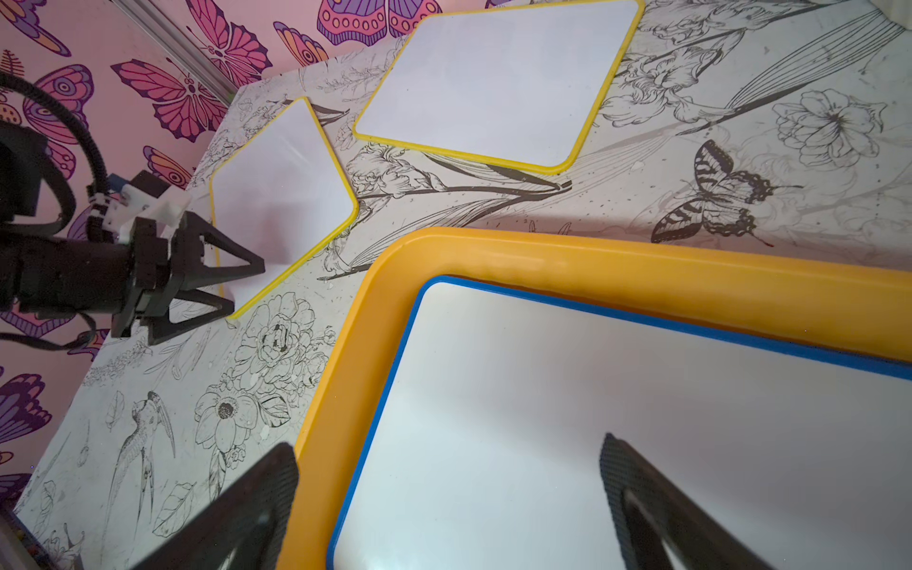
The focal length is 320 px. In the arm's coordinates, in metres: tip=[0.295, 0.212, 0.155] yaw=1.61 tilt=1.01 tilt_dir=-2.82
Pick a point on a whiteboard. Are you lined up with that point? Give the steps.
Whiteboard: pixel (780, 436)
Going straight down, the gripper lands at: (537, 463)
Gap right in the picture ≈ 0.131 m
Gap up in the picture ≈ 0.013 m
Picture right, in the arm's axes = (cos(yaw), sin(yaw)) = (cos(1.61), sin(1.61)) = (-0.039, 0.999)
Picture up, in the arm's axes = (-sin(yaw), cos(yaw)) = (-0.999, -0.039)
Move = gap right × picture right + gap up × picture up = 0.131 × (-0.039, 0.999) + 0.013 × (-0.999, -0.039) = (-0.018, 0.130) m
Goal = tip + move = (0.295, 0.212) + (-0.018, 0.130) = (0.277, 0.342) m
Length of the move = √((-0.018)² + 0.130²) = 0.131 m
Lined up (within 0.02 m)? 0.131 ≥ 0.02, so no
